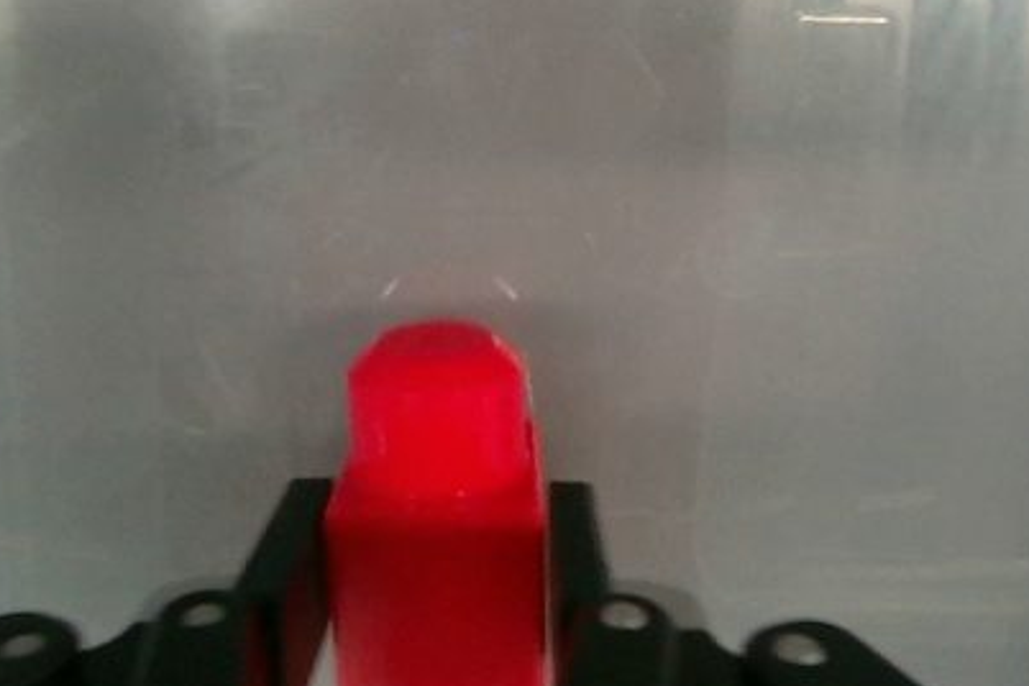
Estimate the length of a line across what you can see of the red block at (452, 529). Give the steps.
Actual size: about 3.2 cm
Edges: (323, 531), (546, 528)
Size in the image = sqrt((546 - 323)^2 + (531 - 528)^2) = 223 px
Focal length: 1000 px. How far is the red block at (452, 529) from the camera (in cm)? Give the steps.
Distance from the camera = focal length * actual size / size in the image = 1000 * 3.2 / 223 = 14.3 cm
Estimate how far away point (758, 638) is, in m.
0.112
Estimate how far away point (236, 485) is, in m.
0.176
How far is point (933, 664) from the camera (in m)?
0.183
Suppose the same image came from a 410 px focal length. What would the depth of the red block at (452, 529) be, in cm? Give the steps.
Distance from the camera = focal length * actual size / size in the image = 410 * 3.2 / 223 = 5.9 cm
